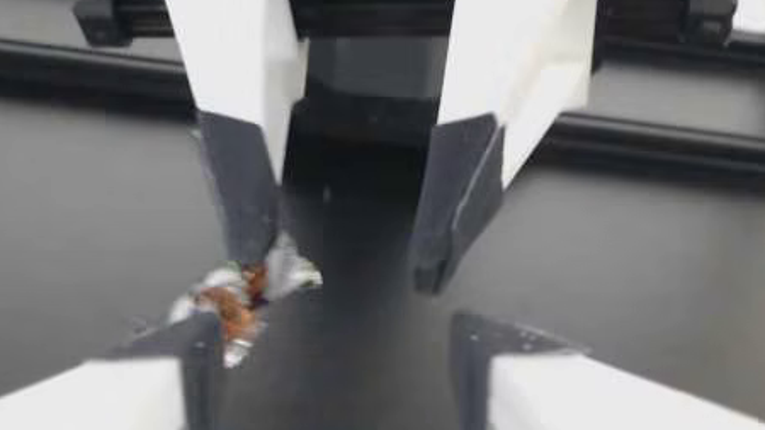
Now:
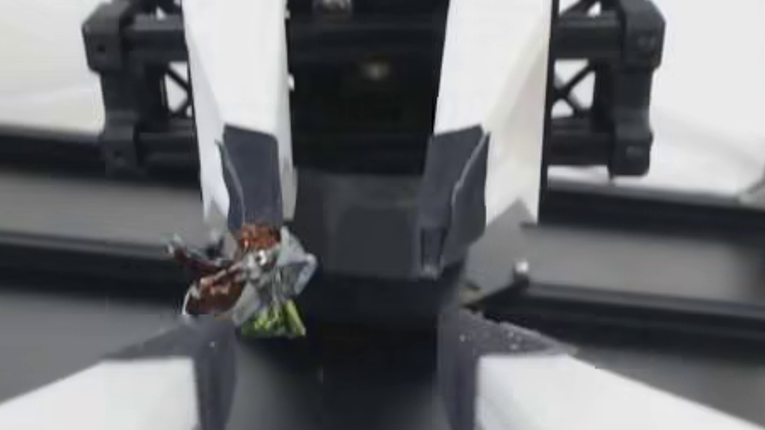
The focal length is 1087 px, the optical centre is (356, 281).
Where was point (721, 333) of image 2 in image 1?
[745, 169]
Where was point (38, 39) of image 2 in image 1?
out of view
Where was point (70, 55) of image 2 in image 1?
out of view
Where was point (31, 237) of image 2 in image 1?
[24, 45]
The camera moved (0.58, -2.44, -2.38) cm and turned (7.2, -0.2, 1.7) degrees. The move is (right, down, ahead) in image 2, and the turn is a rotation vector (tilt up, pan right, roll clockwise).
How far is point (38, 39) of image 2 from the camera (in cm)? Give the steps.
In image 1: out of view, so can't triangulate
Depth by eye ≈ 88.2 cm
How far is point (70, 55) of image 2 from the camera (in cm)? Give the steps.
In image 1: out of view, so can't triangulate
Depth by eye ≈ 89.6 cm
